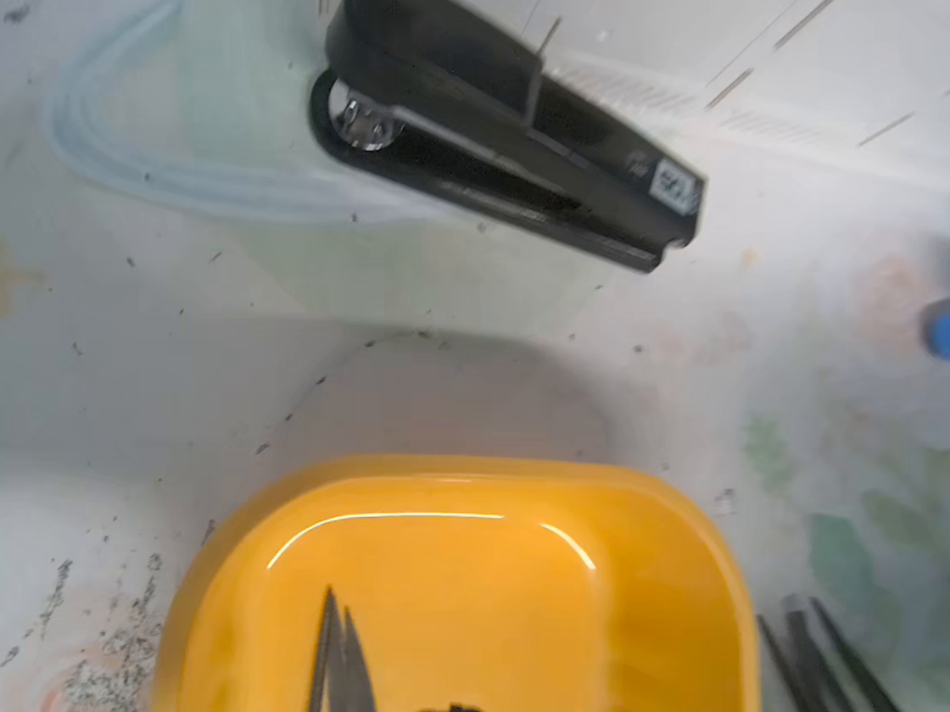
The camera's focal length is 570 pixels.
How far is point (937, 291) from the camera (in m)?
0.296
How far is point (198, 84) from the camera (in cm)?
21.1
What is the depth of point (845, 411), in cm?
27.3
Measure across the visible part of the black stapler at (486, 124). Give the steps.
Actual span ≈ 14.6 cm
Endpoints: (326, 44), (695, 229)
Span in the image = √((695 − 326)² + (229 − 44)²) = 413 px
